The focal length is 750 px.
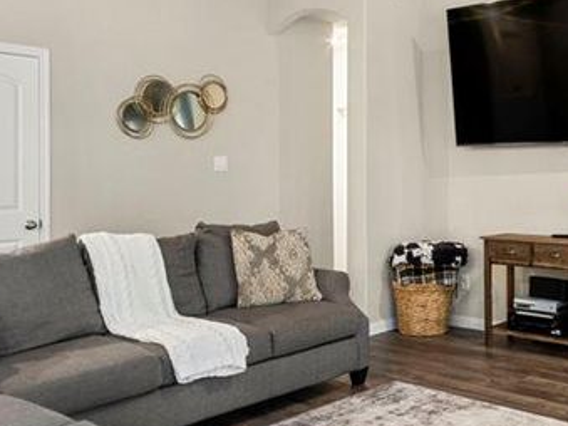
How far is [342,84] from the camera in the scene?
677 centimetres

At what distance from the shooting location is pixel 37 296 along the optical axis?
11.5ft

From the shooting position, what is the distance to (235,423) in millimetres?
3753

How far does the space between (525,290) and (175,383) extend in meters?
2.78

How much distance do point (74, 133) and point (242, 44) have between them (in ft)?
5.05

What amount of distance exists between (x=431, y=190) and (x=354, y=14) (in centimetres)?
148

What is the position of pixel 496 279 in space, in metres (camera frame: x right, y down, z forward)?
(1.55, 0.48, 5.37)

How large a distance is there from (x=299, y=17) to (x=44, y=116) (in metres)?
2.09

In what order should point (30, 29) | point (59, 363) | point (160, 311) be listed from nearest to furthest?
point (59, 363) → point (160, 311) → point (30, 29)

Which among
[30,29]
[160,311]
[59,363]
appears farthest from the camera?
[30,29]

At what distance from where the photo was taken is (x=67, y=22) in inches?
198

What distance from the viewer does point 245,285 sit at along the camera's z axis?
4182 mm

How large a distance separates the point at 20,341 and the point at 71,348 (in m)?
0.20

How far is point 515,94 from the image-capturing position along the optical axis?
4959mm

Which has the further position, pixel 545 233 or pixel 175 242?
pixel 545 233

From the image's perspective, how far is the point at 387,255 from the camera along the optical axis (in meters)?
5.52

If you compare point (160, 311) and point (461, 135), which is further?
point (461, 135)

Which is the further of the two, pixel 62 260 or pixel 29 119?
pixel 29 119

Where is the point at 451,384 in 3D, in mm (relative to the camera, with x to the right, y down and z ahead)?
(935, 931, 4172)

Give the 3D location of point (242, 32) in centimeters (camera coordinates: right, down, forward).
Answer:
(-31, -144, 596)

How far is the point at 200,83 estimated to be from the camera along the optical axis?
18.8 feet

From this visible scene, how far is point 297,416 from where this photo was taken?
12.4ft

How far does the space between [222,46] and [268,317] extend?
266 centimetres
